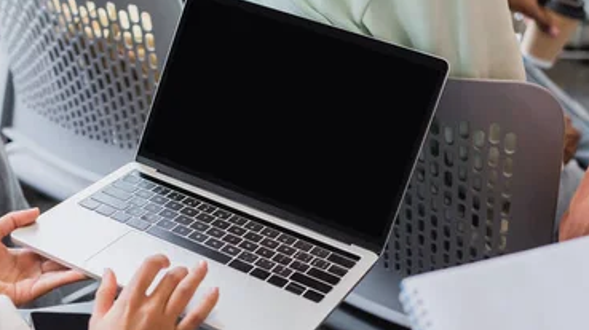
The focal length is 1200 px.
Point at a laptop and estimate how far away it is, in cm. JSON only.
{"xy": [257, 169], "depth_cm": 120.9}
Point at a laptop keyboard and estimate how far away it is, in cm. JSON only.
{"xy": [222, 236], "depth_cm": 118.5}
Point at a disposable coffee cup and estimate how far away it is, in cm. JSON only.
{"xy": [561, 19], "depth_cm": 161.2}
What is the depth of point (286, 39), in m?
1.17
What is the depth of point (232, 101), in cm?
120.7
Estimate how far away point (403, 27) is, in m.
1.15
